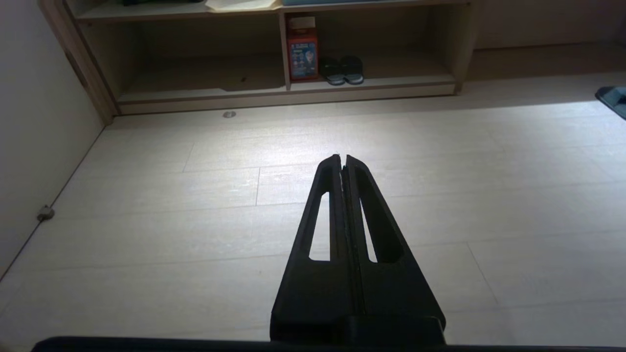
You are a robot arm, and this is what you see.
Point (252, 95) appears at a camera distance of 1.467 meters.
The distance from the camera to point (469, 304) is 0.767 meters.
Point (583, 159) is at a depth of 1.155 meters.
